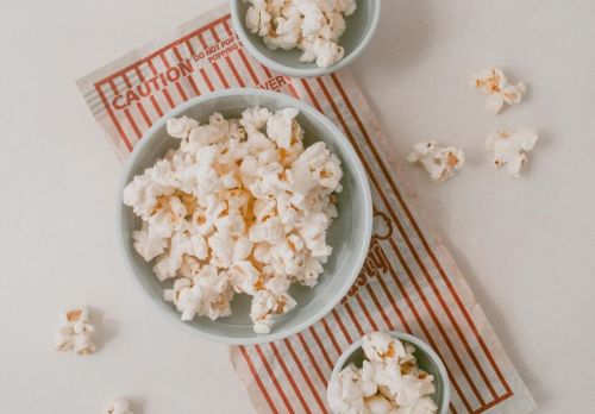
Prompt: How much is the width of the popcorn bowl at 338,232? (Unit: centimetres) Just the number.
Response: 15.5

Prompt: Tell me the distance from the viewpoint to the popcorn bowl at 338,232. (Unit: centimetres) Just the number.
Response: 64.7

